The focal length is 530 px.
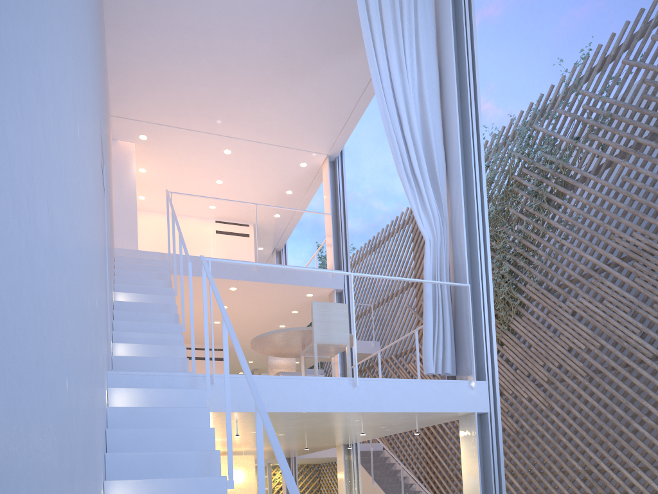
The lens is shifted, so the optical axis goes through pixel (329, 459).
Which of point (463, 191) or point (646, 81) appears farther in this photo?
point (646, 81)

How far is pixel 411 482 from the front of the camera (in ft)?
20.5

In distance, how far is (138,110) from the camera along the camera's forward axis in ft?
12.9

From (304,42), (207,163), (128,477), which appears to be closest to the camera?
(128,477)

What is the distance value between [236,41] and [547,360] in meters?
3.25

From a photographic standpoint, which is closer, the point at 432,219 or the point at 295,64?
the point at 432,219

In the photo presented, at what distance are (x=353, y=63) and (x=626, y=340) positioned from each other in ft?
8.92

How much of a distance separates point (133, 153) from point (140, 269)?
4.19ft

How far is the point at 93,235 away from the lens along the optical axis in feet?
4.90

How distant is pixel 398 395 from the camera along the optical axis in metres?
2.57

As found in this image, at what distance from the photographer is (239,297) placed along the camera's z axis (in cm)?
461

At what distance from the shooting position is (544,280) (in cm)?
449

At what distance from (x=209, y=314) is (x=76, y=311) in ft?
14.1

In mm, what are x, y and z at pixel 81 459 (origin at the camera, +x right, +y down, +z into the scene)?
(-443, 0, 946)

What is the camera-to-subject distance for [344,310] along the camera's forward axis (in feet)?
8.72

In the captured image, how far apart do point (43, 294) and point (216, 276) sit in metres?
3.84

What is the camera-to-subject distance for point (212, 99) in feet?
12.6

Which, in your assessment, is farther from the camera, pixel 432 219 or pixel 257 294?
pixel 257 294

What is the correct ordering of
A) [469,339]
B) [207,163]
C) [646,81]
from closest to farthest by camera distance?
[469,339], [646,81], [207,163]

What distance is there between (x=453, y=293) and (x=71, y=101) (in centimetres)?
222

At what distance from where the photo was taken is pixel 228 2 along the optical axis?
10.1 ft

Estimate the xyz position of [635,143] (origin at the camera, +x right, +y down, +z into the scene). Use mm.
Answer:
(2214, -2283, 3823)

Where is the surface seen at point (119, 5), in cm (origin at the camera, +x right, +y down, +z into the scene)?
(-122, -264, 307)
